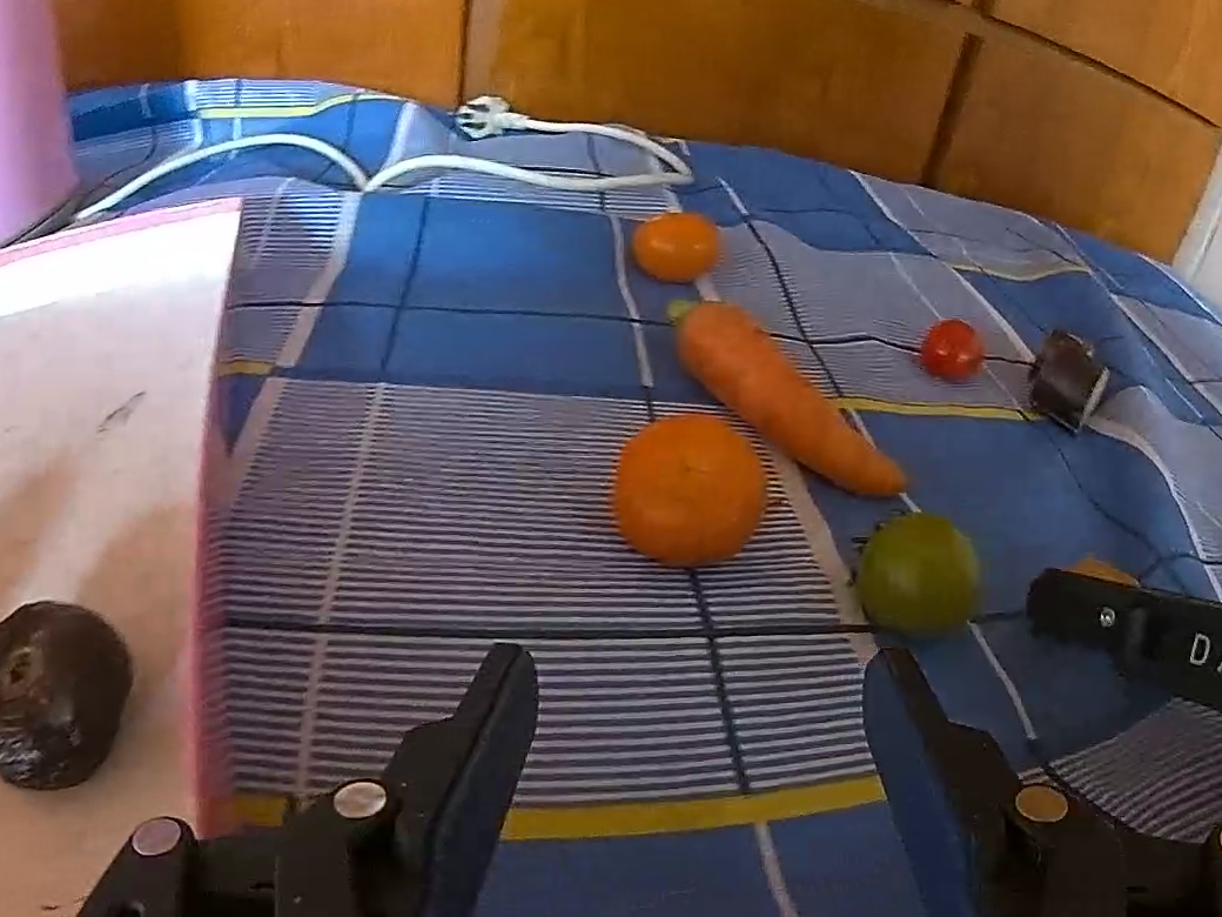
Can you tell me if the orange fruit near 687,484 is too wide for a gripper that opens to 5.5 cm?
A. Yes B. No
B
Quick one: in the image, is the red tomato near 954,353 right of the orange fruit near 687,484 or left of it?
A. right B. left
A
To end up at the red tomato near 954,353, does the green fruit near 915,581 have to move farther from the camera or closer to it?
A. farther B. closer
A
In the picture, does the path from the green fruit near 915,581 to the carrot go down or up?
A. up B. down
A
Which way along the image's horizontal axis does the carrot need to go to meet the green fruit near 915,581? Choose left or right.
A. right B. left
A
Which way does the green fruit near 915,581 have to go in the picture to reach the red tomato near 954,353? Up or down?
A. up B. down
A
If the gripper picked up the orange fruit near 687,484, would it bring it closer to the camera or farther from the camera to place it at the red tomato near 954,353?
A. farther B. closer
A
